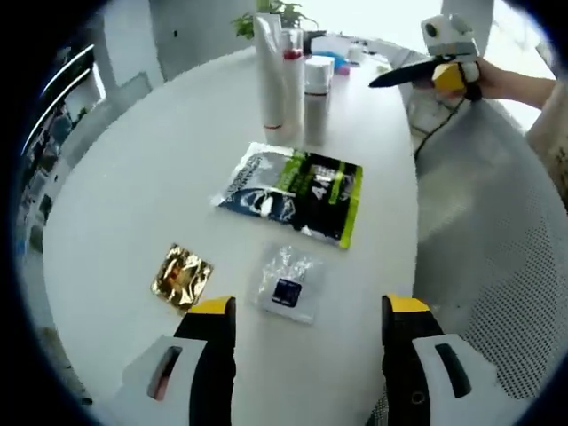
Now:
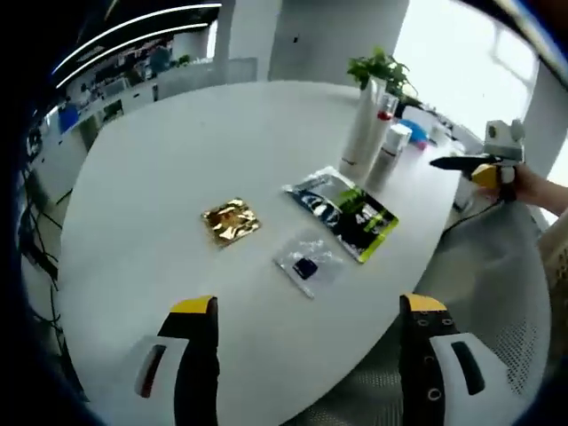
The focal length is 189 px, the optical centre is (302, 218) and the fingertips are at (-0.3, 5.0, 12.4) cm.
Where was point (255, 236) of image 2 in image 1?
[212, 283]
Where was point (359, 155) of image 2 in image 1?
[283, 112]
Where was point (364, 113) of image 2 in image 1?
[266, 62]
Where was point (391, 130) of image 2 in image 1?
[309, 65]
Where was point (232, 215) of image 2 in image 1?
[178, 271]
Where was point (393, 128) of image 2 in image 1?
[310, 62]
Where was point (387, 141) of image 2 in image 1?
[309, 81]
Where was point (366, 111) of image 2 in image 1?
[267, 59]
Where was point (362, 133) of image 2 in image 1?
[274, 85]
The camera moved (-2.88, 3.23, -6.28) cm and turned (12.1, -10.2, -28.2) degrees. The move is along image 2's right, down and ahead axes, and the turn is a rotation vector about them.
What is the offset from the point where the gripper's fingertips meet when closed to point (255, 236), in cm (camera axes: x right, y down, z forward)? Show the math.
Same point in image 1: (212, 283)
Lens distortion: large, but it mostly cancels out here
Corrected for the turn = (212, 283) rotated by (-12.1, 10.2, 28.2) degrees = (216, 279)
Disparity in y = 279 − 236 = 43 px
Pixels from centre = 279 − 218 = 61 px
Depth = (focal length × move down − pixels from centre × move ahead) / disparity = (189 × 3.23 − 61 × (-6.28)) / 43 = (610.47 − (-383.08)) / 43 = 993.55 / 43 = 23.1 cm
Right of the camera ≈ -6.0 cm
Down from the camera ≈ 2.3 cm
Offset = (right, down, depth) − fingertips = (-6.0, 2.3, 23.1) − (-0.3, 5.0, 12.4) = (-5.7, -2.7, 10.7) cm
Between the fingers? no
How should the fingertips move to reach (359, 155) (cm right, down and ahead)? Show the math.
Same point in image 1: (283, 112)
Lens distortion: too large to triangulate
Depth ≈ 30.5 cm
Right of the camera ≈ 10.0 cm
Down from the camera ≈ -10.9 cm
Offset = (right, down, depth) − fingertips = (10.0, -10.9, 30.5) − (-0.3, 5.0, 12.4) = (10.3, -15.9, 18.1) cm
Between the fingers? no
